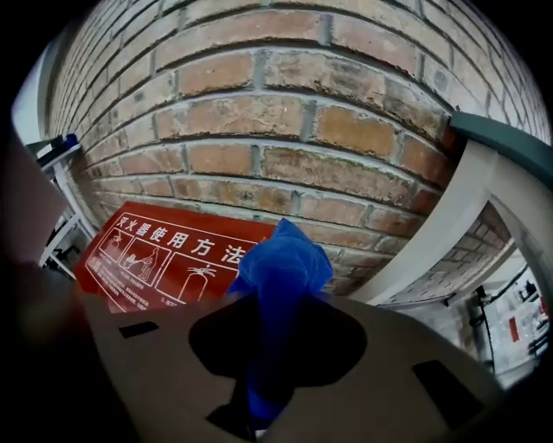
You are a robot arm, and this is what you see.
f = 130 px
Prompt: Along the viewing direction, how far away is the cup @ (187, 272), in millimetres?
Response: Not in the image.

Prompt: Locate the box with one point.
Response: (165, 255)

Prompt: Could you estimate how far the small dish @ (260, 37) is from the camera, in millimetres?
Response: Not in this picture.

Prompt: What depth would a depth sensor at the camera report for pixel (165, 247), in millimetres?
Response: 131

